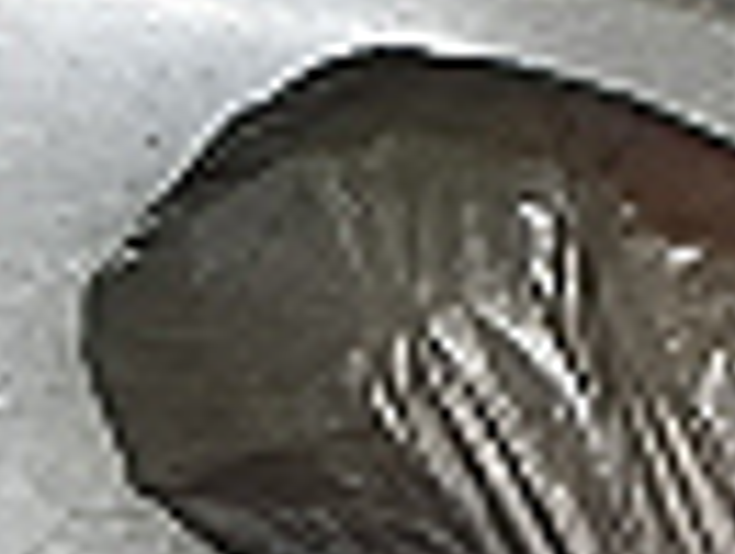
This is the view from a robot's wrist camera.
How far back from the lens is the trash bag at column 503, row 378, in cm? 35.3 cm
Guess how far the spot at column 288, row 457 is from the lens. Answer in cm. 39.4 cm
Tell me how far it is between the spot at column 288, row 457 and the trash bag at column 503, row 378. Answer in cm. 9.2 cm
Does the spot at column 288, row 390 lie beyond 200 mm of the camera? yep
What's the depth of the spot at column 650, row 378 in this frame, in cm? 34.3 cm
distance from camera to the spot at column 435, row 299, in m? 0.356 m
